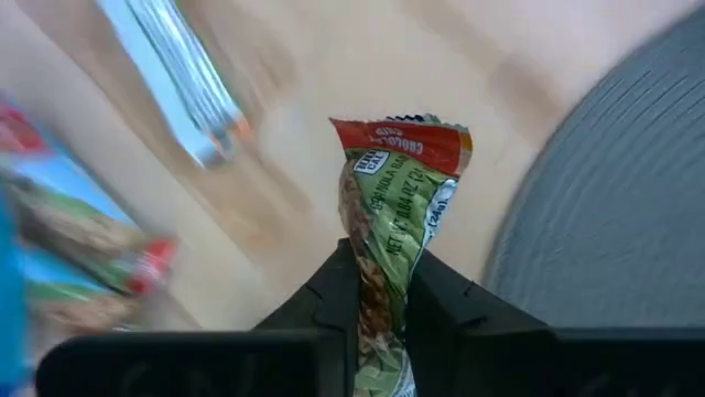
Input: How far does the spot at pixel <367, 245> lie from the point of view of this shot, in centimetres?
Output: Close to 8.3 cm.
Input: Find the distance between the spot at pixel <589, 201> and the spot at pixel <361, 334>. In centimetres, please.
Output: Approximately 12.4 cm.
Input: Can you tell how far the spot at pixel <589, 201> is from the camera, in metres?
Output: Roughly 0.153 m.
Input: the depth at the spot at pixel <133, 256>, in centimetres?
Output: The depth is 17.3 cm.
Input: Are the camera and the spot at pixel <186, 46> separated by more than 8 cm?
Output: yes
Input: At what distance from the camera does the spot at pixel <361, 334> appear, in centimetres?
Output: 8.7 cm or so.
